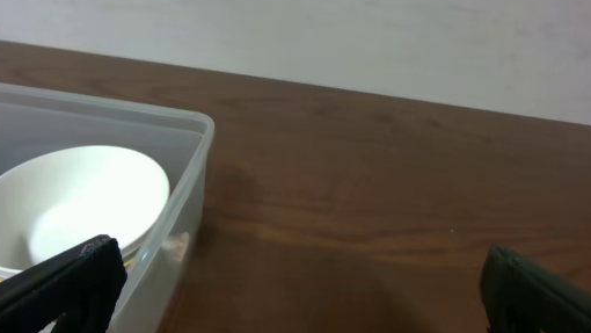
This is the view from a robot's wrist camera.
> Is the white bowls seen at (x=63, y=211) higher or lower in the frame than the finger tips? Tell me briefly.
In the frame, the white bowls seen at (x=63, y=211) appears higher than the finger tips.
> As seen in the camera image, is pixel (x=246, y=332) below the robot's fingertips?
Yes.
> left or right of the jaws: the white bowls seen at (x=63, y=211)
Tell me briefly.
Left.
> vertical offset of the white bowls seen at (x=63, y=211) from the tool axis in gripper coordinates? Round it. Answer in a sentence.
You'd move 9 cm down.
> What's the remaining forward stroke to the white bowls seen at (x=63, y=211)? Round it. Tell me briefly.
15 cm or so.
